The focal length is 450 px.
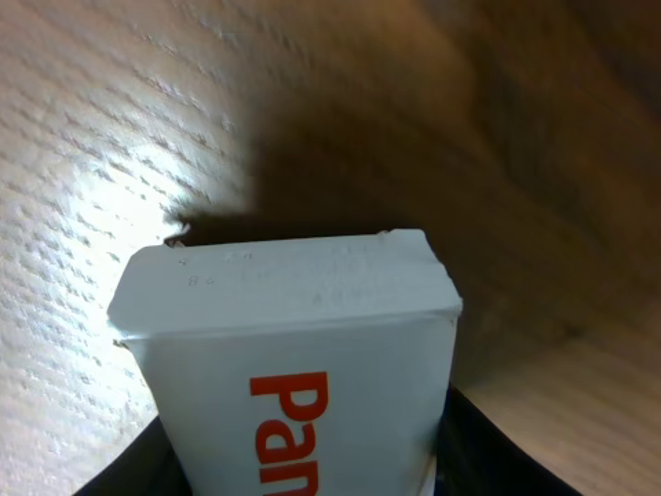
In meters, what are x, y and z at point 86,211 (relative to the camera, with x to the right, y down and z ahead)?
(-0.044, -0.007, 0.079)

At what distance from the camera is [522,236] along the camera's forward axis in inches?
3.35

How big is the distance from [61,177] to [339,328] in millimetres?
56

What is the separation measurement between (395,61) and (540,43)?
23mm

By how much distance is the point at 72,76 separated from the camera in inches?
2.73

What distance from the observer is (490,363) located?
0.097 metres

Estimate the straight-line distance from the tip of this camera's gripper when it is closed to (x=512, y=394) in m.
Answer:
0.046

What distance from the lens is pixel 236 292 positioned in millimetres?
64

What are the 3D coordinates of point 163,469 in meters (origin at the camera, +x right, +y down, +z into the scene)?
(-0.023, 0.031, 0.060)

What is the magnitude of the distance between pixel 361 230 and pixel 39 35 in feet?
0.202

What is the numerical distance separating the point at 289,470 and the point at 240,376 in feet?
0.069

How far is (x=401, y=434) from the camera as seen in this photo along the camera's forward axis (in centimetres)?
7.2

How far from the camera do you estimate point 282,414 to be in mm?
66

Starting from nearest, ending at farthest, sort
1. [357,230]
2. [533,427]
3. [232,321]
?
1. [232,321]
2. [357,230]
3. [533,427]

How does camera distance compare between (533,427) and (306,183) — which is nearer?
(306,183)

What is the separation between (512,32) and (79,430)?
119 millimetres

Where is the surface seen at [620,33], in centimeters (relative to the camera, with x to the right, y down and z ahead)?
(4.5, -3.4, 7.2)

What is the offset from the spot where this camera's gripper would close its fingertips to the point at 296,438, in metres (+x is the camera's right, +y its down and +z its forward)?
(0.000, -0.005, -0.026)

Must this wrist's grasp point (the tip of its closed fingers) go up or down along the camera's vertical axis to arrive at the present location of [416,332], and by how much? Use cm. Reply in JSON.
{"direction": "up", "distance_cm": 2.3}

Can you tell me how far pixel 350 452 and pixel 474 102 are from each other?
6.0 cm

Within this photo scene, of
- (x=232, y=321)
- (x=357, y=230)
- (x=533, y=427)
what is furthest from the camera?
(x=533, y=427)

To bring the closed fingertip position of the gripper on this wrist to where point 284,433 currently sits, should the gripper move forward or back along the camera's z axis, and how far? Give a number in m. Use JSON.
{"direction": "back", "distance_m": 0.027}

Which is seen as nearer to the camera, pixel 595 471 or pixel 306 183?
pixel 306 183

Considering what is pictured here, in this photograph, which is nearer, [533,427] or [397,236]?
[397,236]

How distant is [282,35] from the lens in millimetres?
69

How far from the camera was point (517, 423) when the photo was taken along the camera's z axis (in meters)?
0.105

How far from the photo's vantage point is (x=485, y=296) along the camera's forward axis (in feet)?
0.296
